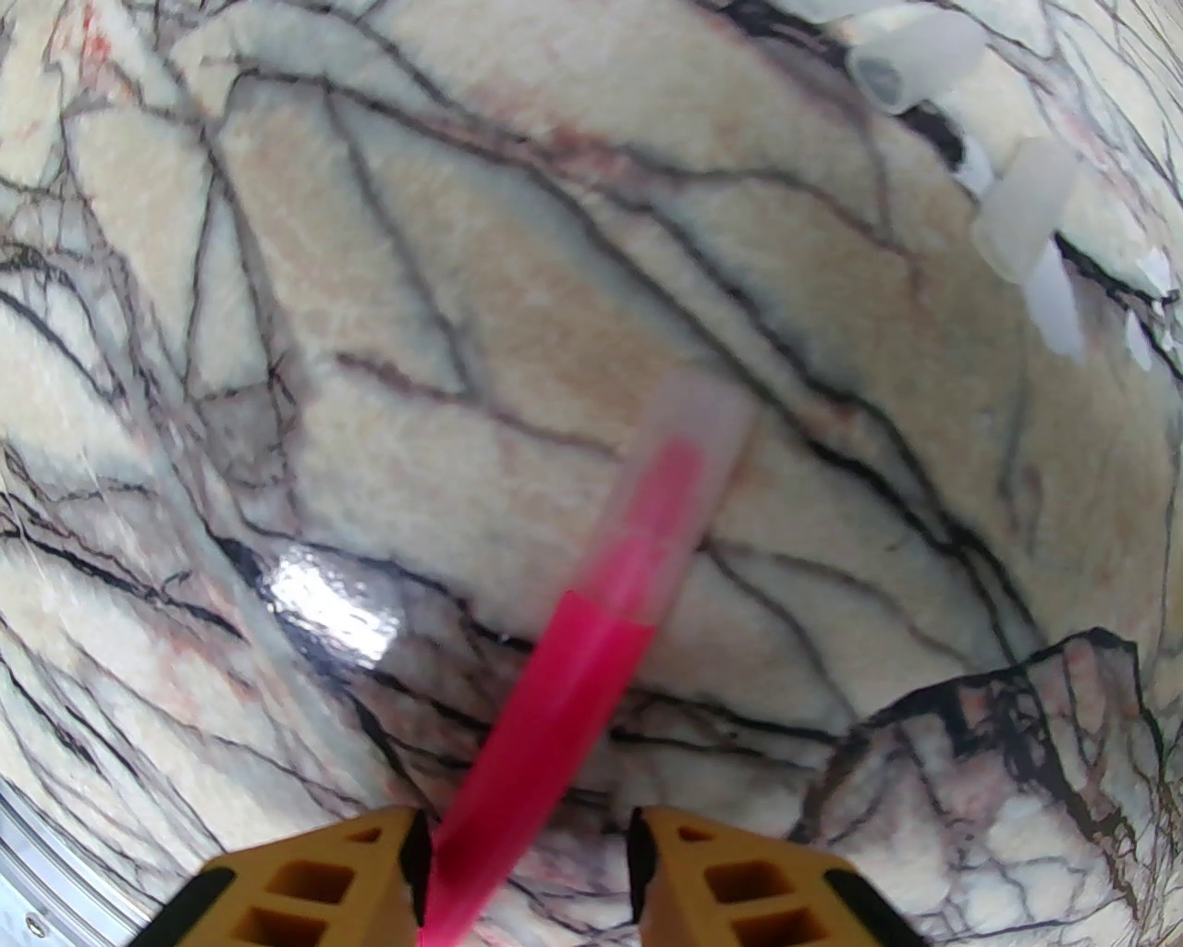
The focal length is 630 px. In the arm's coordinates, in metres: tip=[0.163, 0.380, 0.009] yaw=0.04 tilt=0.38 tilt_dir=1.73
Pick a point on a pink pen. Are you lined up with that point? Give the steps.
Pink pen: at (554, 684)
Where the gripper would land: (546, 787)
Gap right in the image ~ 0.001 m
Gap up in the image ~ 0.019 m
Image right, in the arm's axes = (cos(yaw), sin(yaw)) = (cos(0.04), sin(0.04)) = (0.999, 0.040)
Image up, in the arm's axes = (-sin(yaw), cos(yaw)) = (-0.040, 0.999)
Move = gap right * image right + gap up * image up = 0.001 * (0.999, 0.040) + 0.019 * (-0.040, 0.999) = (0.000, 0.019) m
New position = tip + move = (0.163, 0.380) + (0.000, 0.019) = (0.163, 0.399) m
Distance to move = sqrt(0.000**2 + 0.019**2) = 0.019 m
Lined up (within 0.02 m)? 0.019 < 0.02, so yes
